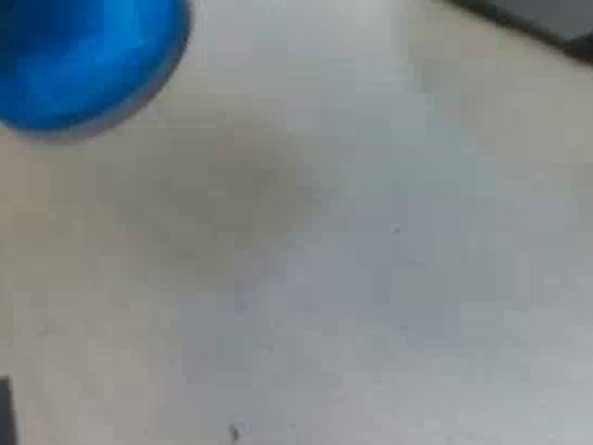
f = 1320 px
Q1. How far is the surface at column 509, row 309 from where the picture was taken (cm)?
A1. The depth is 35 centimetres.

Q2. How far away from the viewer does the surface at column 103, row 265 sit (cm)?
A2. About 39 centimetres.

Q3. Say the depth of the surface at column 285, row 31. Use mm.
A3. Looks like 418 millimetres.

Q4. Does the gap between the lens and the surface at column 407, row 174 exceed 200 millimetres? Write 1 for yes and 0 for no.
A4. 1

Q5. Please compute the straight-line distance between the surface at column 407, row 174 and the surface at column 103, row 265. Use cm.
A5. Best guess: 9 centimetres.

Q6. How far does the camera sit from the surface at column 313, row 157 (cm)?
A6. The surface at column 313, row 157 sits about 39 centimetres away.

